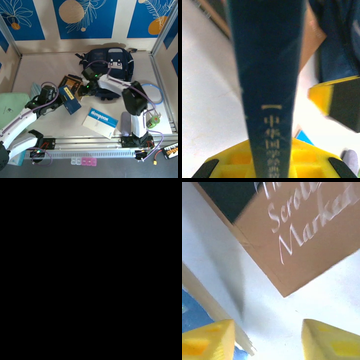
- camera to the brown-covered book at [321, 206] distance pls
In cm, please.
- 10.3 cm.
- Is the point at [327, 190] at a shallower depth than the point at [193, 228]? Return a boolean.
- True
- Calculate the distance from the brown-covered book at [321, 206] to the point at [216, 216]. In cm, please.
- 8.7 cm.
- Please report the distance between the lens and the point at [216, 216]. In cm, please.
- 15.2 cm.
- Which is farther from the spot the photo was taken from, the point at [322, 212] or the point at [227, 286]?
- The point at [227, 286].
- The point at [321, 349] — depth in cm?
- 6.7 cm.
- At what distance from the camera does the point at [269, 201] appear in cm?
- 11.5 cm.
